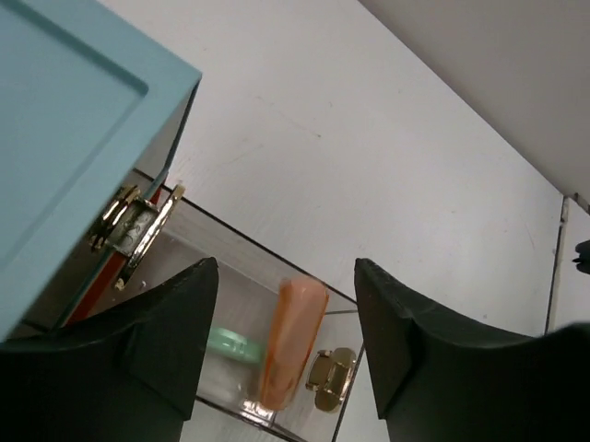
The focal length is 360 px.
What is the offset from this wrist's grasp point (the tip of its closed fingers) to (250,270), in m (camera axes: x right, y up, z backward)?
(-0.027, -0.014, -0.099)

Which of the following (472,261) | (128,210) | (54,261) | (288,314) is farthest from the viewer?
(472,261)

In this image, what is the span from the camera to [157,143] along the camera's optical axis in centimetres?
9.9

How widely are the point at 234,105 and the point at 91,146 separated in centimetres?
20.6

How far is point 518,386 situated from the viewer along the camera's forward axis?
45 millimetres

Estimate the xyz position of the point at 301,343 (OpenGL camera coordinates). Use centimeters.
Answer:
(0.2, -6.2, -19.3)

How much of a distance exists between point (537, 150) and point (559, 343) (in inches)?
19.02

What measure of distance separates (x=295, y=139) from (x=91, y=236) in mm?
213

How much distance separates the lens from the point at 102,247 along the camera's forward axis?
0.347 ft

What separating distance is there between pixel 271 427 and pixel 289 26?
0.32 m

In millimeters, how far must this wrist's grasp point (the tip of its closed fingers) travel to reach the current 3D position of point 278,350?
64

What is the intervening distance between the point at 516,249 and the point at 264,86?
12.25 inches

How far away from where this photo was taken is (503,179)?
1.335 ft

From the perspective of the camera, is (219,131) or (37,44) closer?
(37,44)

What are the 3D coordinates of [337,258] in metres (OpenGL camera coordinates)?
(0.031, -0.025, -0.283)

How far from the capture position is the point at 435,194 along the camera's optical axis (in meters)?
0.35

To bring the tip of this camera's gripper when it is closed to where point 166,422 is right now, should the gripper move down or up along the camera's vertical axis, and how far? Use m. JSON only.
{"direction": "down", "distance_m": 0.036}

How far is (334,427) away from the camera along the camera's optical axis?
24.6cm

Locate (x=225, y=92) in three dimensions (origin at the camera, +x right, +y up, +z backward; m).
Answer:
(-0.056, 0.103, -0.277)

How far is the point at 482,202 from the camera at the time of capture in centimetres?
38.0

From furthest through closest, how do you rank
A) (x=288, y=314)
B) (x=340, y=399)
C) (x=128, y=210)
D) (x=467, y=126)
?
(x=467, y=126) > (x=340, y=399) > (x=288, y=314) > (x=128, y=210)

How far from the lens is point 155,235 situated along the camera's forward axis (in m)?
0.11

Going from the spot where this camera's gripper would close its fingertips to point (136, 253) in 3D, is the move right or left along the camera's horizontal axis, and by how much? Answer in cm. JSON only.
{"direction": "left", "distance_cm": 4.1}

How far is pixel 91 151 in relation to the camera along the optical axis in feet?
0.28

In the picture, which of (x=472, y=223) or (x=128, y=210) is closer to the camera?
(x=128, y=210)

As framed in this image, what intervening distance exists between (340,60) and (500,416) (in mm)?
345
